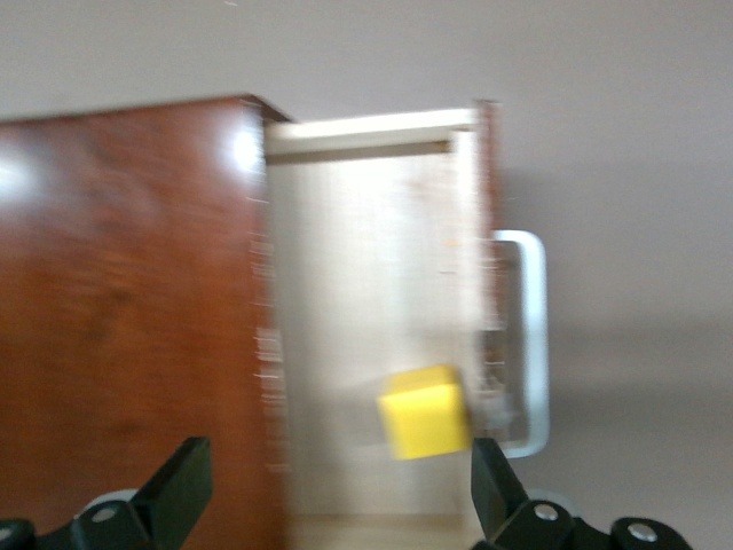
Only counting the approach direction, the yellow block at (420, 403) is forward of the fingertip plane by 13.9 centimeters.
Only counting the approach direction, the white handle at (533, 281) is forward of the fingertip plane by 28.4 centimeters.
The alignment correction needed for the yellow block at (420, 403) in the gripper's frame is 4.5 centimeters right and 3.5 centimeters down.
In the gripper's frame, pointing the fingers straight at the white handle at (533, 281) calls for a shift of 17.3 centimeters right and 3.6 centimeters up.
